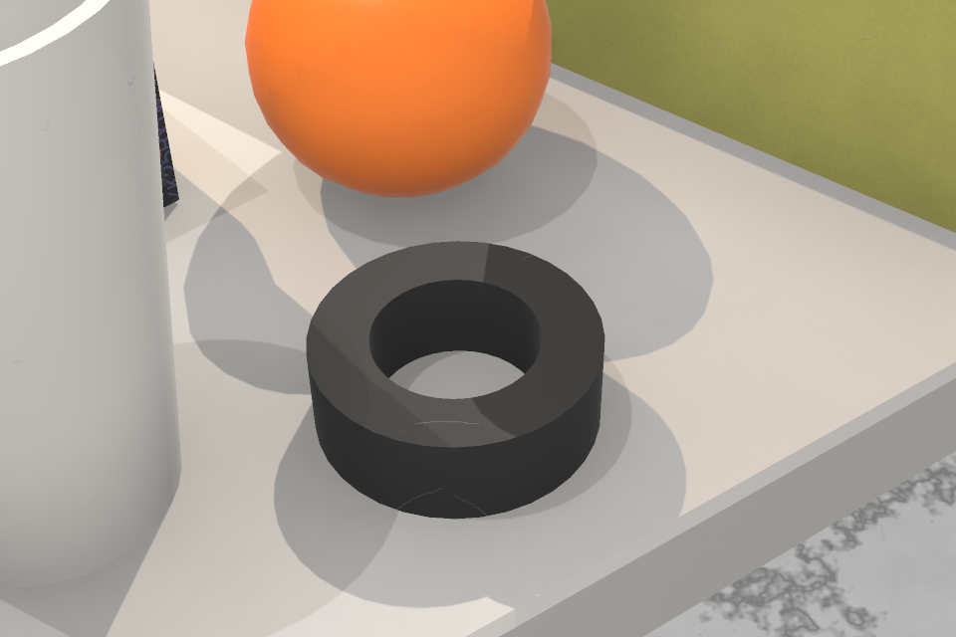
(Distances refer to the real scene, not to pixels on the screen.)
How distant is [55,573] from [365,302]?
0.07 metres

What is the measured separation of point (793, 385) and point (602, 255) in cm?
5.3

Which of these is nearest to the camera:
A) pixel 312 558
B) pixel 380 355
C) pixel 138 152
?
pixel 138 152

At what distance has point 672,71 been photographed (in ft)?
1.17

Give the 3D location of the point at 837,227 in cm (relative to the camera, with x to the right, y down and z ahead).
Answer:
(7.9, -2.0, 33.1)

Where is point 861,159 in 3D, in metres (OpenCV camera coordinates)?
(0.085, -0.035, 0.334)

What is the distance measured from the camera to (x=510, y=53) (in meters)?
0.31

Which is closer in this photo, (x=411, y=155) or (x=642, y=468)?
(x=642, y=468)

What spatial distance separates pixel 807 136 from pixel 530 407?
114 mm

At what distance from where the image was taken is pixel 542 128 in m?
0.36

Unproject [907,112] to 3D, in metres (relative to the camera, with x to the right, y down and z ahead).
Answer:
(0.091, -0.043, 0.320)

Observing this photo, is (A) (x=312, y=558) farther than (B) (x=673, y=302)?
No

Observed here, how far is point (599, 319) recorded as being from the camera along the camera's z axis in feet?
0.93

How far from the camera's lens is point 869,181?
336 millimetres

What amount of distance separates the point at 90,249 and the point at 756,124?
18.1cm

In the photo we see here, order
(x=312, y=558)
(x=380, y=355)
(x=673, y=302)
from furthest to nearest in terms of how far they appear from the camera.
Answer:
(x=673, y=302), (x=380, y=355), (x=312, y=558)

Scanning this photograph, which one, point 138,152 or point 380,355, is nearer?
point 138,152

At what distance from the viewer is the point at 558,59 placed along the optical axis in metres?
0.38

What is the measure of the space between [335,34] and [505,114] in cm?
3.9

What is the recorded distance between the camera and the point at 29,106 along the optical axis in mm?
193

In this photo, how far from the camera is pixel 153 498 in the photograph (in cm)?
26.6

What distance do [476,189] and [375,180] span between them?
0.108 ft

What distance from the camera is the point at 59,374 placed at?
22.8cm
